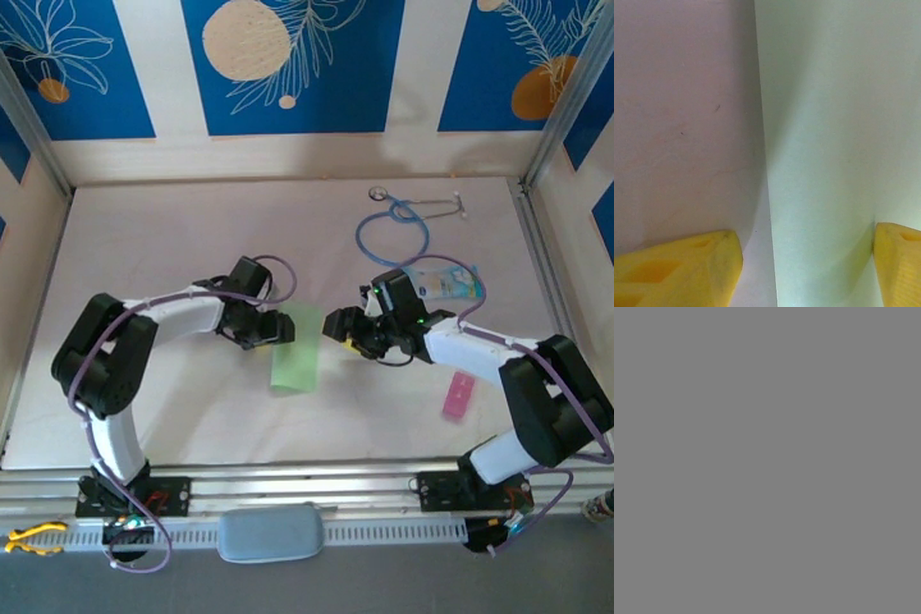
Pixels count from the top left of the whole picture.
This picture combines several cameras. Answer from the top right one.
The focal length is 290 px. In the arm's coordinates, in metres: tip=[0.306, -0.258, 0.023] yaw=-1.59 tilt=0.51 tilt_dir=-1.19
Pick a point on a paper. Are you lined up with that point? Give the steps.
Paper: pixel (861, 102)
Spot straight below the gripper: (796, 232)
Gap right in the picture ≈ 0.024 m
Gap up in the picture ≈ 0.042 m
Picture right, in the arm's axes = (cos(yaw), sin(yaw)) = (cos(-1.59), sin(-1.59)) = (-0.019, -1.000)
Picture up, in the arm's axes = (-sin(yaw), cos(yaw)) = (1.000, -0.019)
Move = gap right × picture right + gap up × picture up = 0.024 × (-0.019, -1.000) + 0.042 × (1.000, -0.019) = (0.042, -0.025) m
New position = tip + move = (0.306, -0.258) + (0.042, -0.025) = (0.348, -0.283) m
Length of the move = √(0.042² + (-0.025)²) = 0.049 m
Lined up (within 0.02 m)? 0.049 ≥ 0.02, so no
